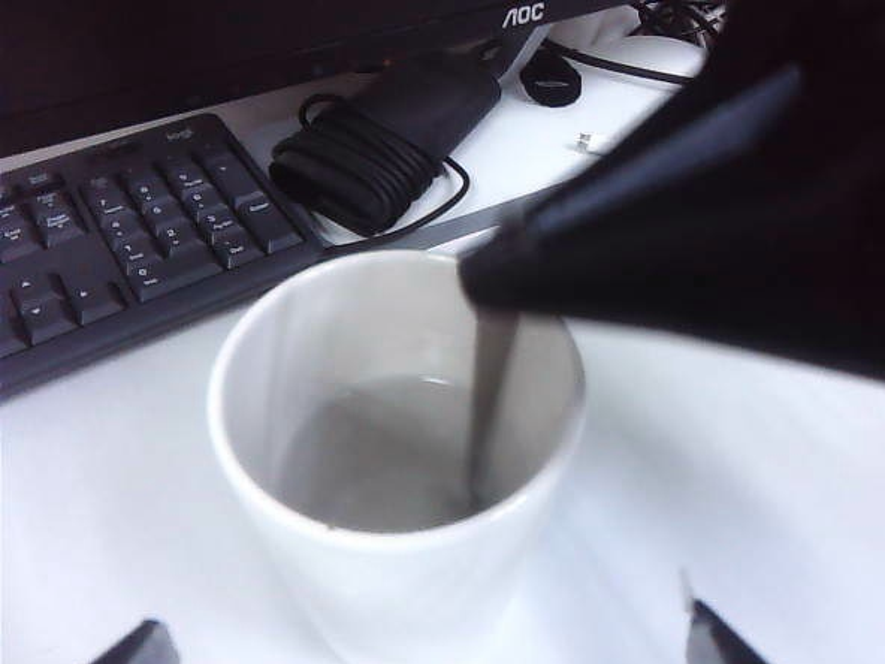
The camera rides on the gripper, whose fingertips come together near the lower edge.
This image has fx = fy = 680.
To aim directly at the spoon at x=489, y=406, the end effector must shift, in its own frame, down.
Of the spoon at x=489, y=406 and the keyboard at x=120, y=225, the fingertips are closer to the spoon.
